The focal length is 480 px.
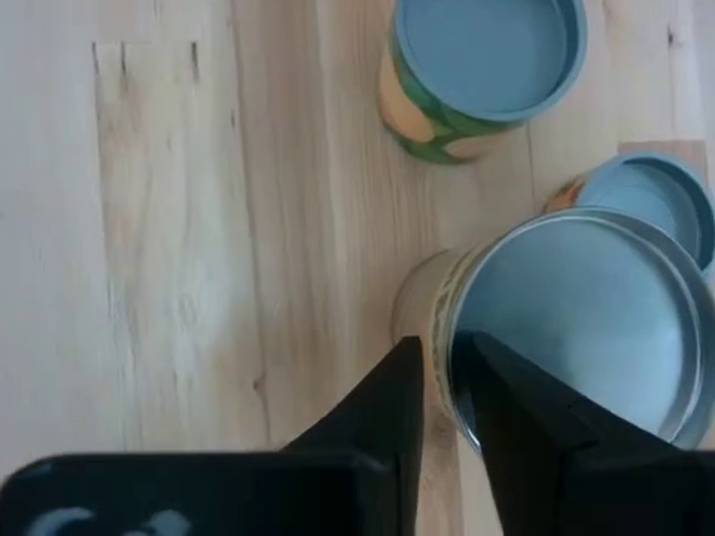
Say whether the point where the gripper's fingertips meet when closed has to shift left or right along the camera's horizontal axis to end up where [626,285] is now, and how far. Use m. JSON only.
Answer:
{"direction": "right", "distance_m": 0.040}

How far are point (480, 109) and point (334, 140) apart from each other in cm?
7.0

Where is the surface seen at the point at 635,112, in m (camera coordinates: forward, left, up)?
(0.209, -0.127, 0.071)

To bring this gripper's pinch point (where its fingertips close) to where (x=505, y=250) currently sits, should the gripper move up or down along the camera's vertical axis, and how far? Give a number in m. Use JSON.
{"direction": "up", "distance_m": 0.024}

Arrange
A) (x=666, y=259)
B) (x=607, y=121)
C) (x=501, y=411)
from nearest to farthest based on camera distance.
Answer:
1. (x=501, y=411)
2. (x=666, y=259)
3. (x=607, y=121)

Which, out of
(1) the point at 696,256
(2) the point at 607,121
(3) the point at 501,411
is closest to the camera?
(3) the point at 501,411

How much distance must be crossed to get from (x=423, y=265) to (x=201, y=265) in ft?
0.286

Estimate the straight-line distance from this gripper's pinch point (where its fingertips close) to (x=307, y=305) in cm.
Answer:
9.7

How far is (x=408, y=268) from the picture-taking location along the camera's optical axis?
199 mm

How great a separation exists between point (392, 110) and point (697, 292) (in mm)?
122

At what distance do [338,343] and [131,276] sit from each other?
8.3 cm

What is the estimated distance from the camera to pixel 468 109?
0.485 feet

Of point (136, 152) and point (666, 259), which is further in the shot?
point (136, 152)

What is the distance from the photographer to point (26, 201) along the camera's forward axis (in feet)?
0.626

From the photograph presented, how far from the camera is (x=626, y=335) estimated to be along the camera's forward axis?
103mm

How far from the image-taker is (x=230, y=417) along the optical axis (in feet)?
0.631

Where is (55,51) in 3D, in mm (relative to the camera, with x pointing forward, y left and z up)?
(194, 114, 82)

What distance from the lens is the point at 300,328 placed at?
0.196 m

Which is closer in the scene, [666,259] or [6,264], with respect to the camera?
[666,259]

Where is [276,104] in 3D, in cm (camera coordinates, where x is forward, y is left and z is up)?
(19.8, 3.2, 6.6)

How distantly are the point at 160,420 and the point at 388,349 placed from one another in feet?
0.301

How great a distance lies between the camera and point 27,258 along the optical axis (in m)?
0.190

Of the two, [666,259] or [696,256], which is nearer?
[666,259]

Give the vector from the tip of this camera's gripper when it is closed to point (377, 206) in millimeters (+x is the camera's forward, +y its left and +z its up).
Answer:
(92, 11, 46)

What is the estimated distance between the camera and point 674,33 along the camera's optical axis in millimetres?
212

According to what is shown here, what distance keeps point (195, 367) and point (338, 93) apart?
124 millimetres

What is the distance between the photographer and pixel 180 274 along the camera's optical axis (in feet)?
0.635
